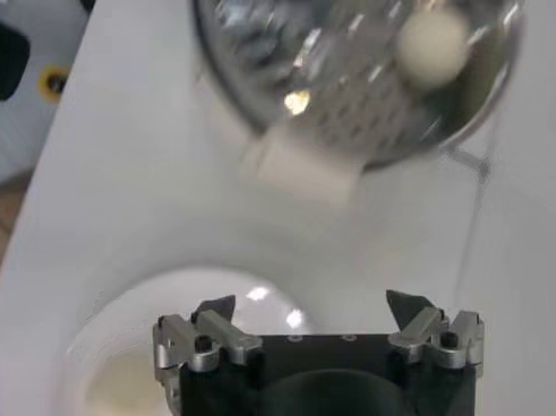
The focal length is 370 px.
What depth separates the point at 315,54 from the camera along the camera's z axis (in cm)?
34.7

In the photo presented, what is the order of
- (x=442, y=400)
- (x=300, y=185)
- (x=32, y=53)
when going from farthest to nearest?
(x=32, y=53), (x=300, y=185), (x=442, y=400)

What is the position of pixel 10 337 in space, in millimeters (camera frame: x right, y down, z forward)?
(-283, 138, 404)

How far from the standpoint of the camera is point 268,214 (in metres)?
0.486

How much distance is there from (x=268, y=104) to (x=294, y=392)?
0.208m

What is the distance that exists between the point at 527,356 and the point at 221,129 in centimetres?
59.6

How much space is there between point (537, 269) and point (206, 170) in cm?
55.5

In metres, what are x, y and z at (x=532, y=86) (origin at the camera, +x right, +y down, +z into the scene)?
(0.420, -0.201, 0.593)

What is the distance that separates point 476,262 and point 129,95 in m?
0.541

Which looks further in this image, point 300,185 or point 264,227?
point 264,227

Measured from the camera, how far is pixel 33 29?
86.0 cm

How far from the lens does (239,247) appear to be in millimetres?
474

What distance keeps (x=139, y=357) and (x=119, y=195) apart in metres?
0.188

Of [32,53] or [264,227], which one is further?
[32,53]

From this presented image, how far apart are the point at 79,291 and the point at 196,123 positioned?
0.235 metres

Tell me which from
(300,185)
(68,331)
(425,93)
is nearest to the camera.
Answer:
(300,185)

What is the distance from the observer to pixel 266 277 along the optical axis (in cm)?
48.1

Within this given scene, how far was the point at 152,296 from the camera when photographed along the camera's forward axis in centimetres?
42.8

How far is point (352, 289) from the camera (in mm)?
514

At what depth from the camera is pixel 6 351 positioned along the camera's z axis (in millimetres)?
402

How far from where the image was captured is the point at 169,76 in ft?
1.508

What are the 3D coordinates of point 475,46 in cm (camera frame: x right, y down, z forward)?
(18.9, -15.5, 34.9)

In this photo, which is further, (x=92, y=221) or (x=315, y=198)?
(x=92, y=221)
